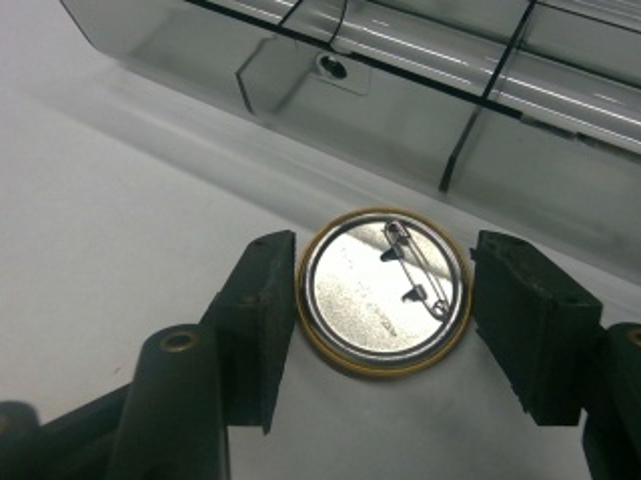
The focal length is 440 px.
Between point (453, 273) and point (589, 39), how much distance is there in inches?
3.27

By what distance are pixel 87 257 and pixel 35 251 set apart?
0.61 inches

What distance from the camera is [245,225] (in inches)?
4.81

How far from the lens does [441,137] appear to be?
9.1 cm

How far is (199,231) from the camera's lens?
12.3cm

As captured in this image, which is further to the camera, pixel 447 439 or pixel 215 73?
pixel 215 73

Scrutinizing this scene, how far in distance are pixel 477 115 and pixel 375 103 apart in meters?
0.023

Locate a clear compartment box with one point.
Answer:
(523, 111)

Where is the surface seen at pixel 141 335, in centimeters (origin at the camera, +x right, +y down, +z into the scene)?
(-4.5, 2.4, 11.1)

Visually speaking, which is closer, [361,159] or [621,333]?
[621,333]

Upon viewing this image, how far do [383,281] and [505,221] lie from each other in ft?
0.121

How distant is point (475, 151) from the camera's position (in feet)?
0.292

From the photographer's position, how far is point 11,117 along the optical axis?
146mm

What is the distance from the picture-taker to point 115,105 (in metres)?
0.146

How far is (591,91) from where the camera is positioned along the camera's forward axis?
0.126 meters

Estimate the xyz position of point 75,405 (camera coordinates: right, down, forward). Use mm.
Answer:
(-58, 39, 105)

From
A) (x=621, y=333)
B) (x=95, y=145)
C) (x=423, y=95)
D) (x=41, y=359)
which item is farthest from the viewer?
(x=95, y=145)

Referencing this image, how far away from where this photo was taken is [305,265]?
100 millimetres

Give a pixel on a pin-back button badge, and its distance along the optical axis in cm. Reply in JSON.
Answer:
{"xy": [383, 293], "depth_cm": 9.5}
